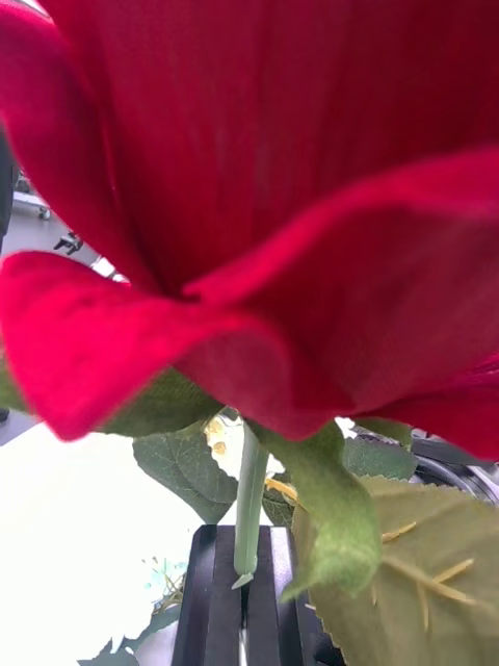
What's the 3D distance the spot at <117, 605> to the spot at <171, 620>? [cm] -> About 6.3 cm, straight-line.
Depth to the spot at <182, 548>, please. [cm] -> The spot at <182, 548> sits about 55.3 cm away.
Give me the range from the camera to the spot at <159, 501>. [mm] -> I'd estimate 617 mm.
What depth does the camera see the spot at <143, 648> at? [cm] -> Close to 42.6 cm.
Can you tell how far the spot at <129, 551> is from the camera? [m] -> The depth is 0.525 m.
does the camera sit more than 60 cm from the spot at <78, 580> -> No.
